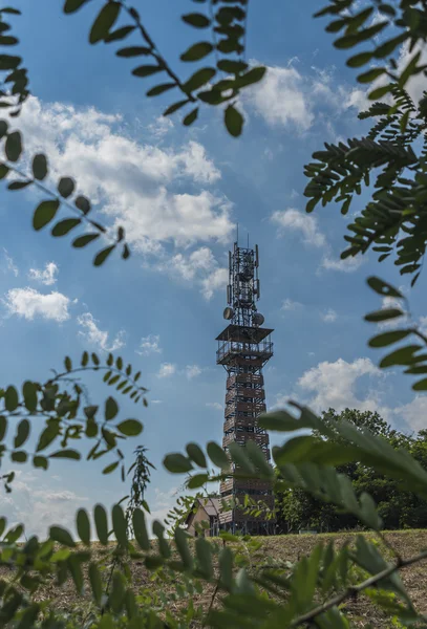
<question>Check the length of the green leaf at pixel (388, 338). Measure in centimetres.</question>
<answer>3.8</answer>
